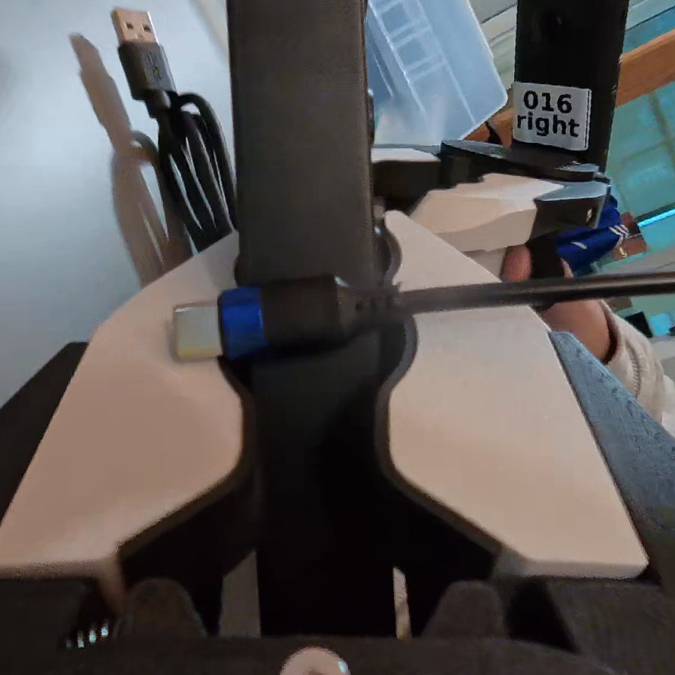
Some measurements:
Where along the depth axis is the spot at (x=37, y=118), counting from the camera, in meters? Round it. 0.15 m
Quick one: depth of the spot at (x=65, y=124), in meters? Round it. 0.16 m
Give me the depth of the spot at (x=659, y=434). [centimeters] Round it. 8 cm
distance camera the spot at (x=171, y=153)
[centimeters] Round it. 19 cm
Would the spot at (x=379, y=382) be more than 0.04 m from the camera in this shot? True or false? True
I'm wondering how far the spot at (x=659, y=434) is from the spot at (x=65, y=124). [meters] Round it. 0.16 m
